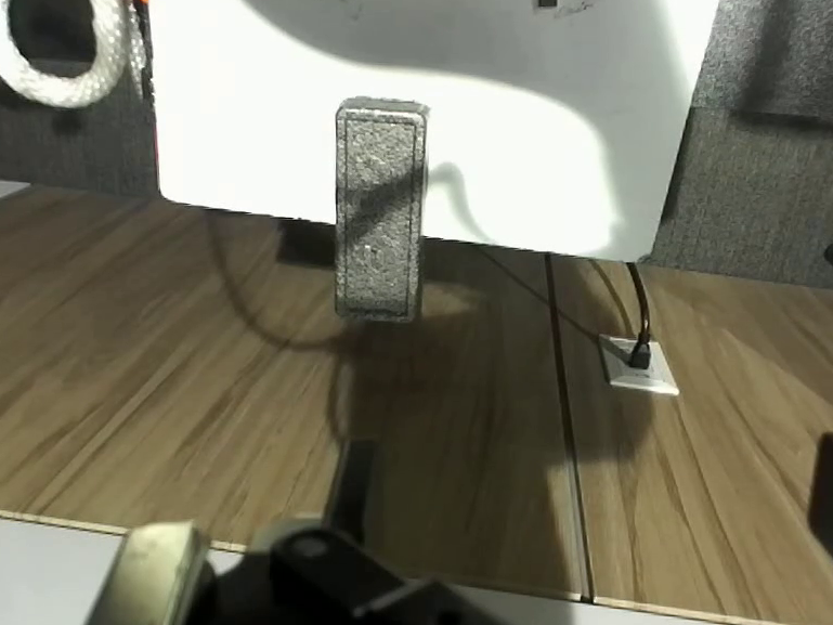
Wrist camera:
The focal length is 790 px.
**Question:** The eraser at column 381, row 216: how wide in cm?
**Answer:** 4.7 cm.

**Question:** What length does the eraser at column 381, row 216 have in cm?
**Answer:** 12.2 cm.

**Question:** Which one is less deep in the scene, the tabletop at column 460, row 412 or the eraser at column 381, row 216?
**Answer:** The eraser.

